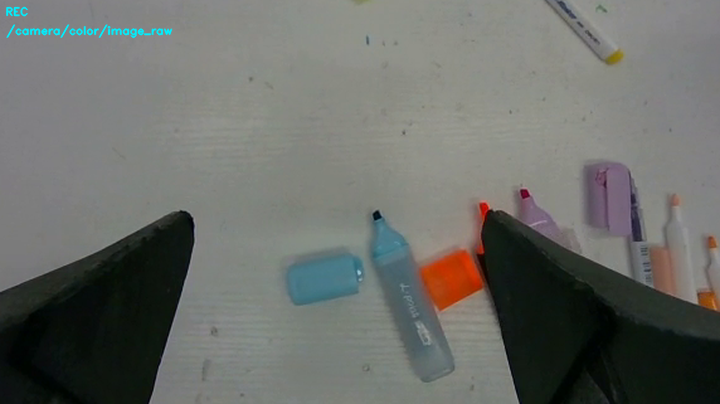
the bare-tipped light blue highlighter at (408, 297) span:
102 mm
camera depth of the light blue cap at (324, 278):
279 mm
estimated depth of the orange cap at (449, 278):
288 mm
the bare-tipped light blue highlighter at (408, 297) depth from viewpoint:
284 mm
